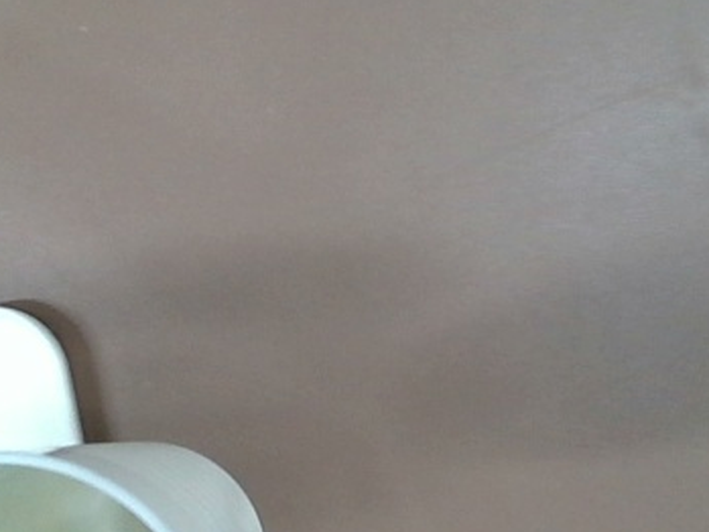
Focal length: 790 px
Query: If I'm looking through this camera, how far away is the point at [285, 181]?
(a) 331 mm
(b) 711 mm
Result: a
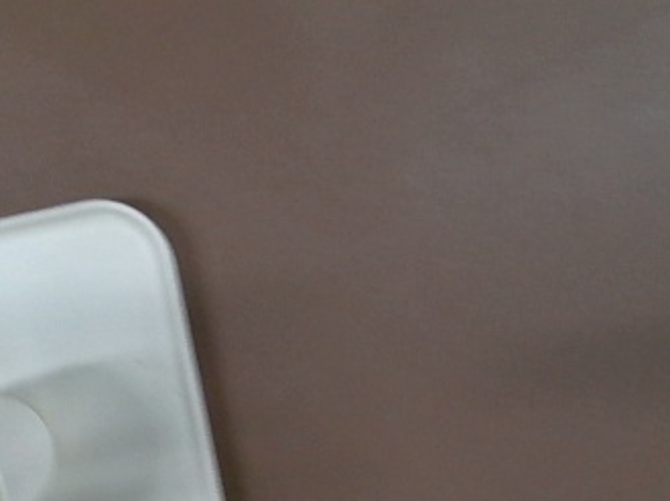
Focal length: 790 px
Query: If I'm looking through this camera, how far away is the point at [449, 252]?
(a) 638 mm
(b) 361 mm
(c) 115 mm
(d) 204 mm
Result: b
